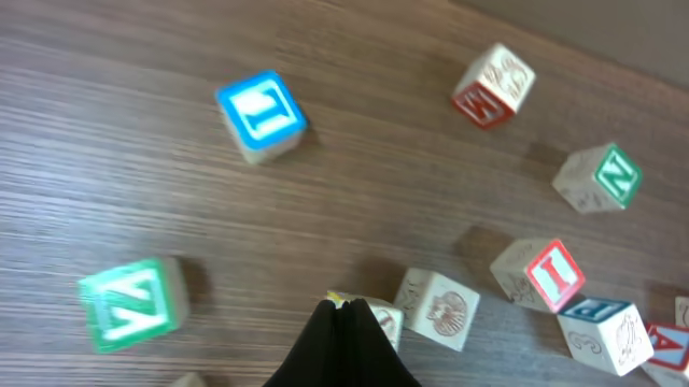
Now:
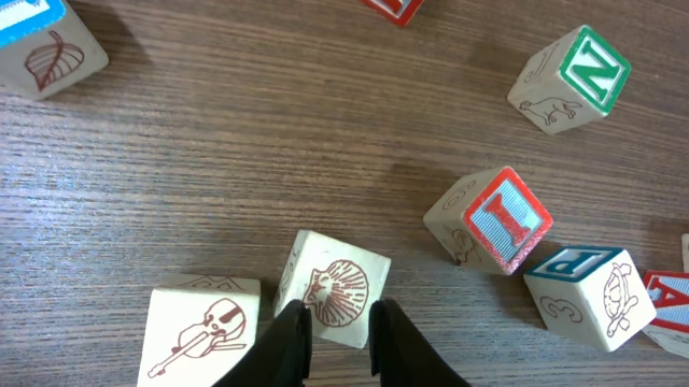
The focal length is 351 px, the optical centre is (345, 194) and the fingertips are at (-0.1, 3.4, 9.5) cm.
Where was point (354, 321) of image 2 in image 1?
[457, 334]
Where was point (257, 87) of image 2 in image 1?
[386, 165]
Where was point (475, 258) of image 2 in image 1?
[529, 299]
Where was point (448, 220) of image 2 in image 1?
[513, 271]
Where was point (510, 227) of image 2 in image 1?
[557, 281]
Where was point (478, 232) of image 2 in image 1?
[536, 282]
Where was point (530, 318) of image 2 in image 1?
[559, 347]
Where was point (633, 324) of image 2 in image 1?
[637, 357]
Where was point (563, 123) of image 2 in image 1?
[592, 207]
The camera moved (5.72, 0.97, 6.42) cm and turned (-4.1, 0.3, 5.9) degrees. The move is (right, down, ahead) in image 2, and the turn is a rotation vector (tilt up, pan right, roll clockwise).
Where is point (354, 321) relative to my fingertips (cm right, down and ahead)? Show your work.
Match in image 1: (457, 334)
Lens distortion: small
With the camera's turn undone = (457, 334) rotated by (4.1, -0.3, -5.9) degrees = (464, 294)
Parallax in x = 464 - 354 = 110 px
Pixels from centre = 464 - 345 = 119 px
Depth = (focal length * move right - pixels from centre * move ahead) / parallax = (351 * 5.72 - 119 * 6.42) / 110 = (2007.72 - 763.98) / 110 = 1243.74 / 110 = 11.3 cm
Right of the camera = (x - centre x) * depth / focal length = (354 - 345) * 11.3 / 351 = 0.3 cm
Down from the camera = (y - centre y) * depth / focal length = (321 - 194) * 11.3 / 351 = 4.1 cm
From the fingertips = (right, down, depth) - fingertips = (0.3, 4.1, 11.3) - (-0.1, 3.4, 9.5) = (0.4, 0.7, 1.8) cm
Between the fingers? maybe
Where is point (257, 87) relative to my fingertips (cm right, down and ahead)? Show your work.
Match in image 1: (386, 165)
Lens distortion: small
With the camera's turn undone = (386, 165) rotated by (4.1, -0.3, -5.9) degrees = (380, 136)
Parallax in x = 380 - 257 = 123 px
Pixels from centre = 380 - 345 = 35 px
Depth = (focal length * move right - pixels from centre * move ahead) / parallax = (351 * 5.72 - 35 * 6.42) / 123 = (2007.72 - 224.7) / 123 = 1783.02 / 123 = 14.5 cm
Right of the camera = (x - centre x) * depth / focal length = (257 - 345) * 14.5 / 351 = -3.6 cm
Down from the camera = (y - centre y) * depth / focal length = (87 - 194) * 14.5 / 351 = -4.4 cm
From the fingertips = (right, down, depth) - fingertips = (-3.6, -4.4, 14.5) - (-0.1, 3.4, 9.5) = (-3.5, -7.8, 5.0) cm
Between the fingers? no
